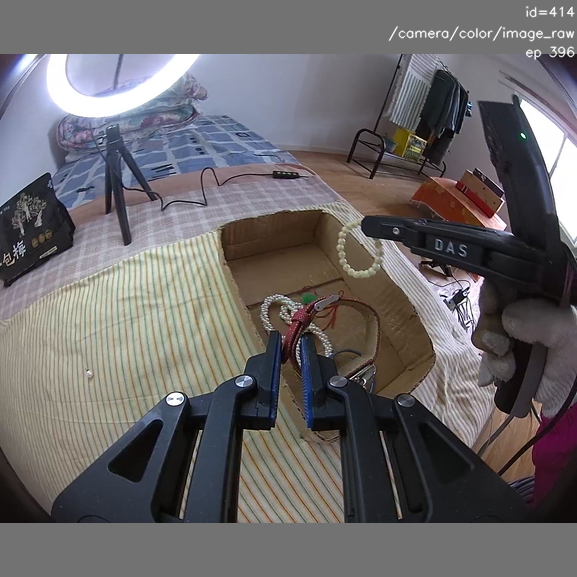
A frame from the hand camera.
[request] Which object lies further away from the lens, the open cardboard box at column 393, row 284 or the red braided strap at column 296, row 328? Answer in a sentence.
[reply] Ranking the open cardboard box at column 393, row 284 and the red braided strap at column 296, row 328 by depth, the farther comes out as the open cardboard box.
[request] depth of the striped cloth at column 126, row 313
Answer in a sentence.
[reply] The camera sees the striped cloth at column 126, row 313 at a depth of 21.9 cm.
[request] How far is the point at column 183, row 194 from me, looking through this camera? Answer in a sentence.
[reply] Seen from the camera, the point at column 183, row 194 lies at a depth of 39.7 cm.
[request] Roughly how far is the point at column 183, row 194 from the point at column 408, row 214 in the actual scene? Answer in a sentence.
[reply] The distance separating the point at column 183, row 194 and the point at column 408, row 214 is roughly 143.8 cm.
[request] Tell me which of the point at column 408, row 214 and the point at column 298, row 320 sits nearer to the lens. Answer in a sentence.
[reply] Of the point at column 408, row 214 and the point at column 298, row 320, the camera is closer to the point at column 298, row 320.
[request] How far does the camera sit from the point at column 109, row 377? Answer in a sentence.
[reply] The camera is separated from the point at column 109, row 377 by 16.6 cm.
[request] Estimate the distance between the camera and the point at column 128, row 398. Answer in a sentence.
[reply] The point at column 128, row 398 has a depth from the camera of 16.1 cm.
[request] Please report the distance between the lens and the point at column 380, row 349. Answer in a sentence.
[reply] As far as I can tell, the point at column 380, row 349 is 25.4 cm from the camera.
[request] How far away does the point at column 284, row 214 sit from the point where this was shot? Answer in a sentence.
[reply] In camera coordinates, the point at column 284, row 214 has a depth of 29.3 cm.
